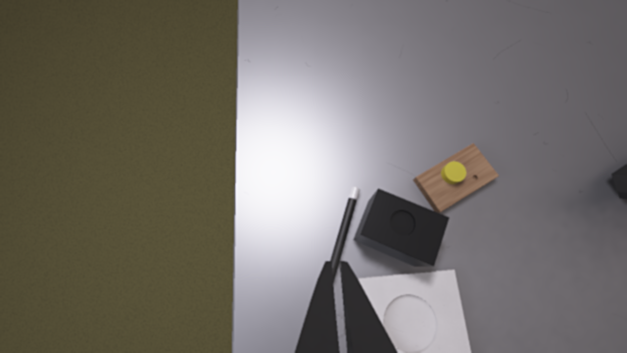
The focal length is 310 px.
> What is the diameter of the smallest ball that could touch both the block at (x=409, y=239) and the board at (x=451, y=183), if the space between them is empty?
1.5 cm
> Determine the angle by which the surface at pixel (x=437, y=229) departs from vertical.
90 degrees
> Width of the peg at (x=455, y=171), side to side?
2.0 cm
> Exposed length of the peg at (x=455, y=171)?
1.0 cm
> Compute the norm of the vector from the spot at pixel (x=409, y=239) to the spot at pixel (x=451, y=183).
9.0 cm
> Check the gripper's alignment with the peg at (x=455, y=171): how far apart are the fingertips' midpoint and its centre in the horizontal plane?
15.2 cm
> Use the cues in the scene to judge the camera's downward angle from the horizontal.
74 degrees
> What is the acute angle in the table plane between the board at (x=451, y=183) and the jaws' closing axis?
31 degrees
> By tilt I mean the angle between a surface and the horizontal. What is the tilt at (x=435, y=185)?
0 degrees
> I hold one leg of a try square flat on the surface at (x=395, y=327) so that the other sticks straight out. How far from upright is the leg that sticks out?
0 degrees
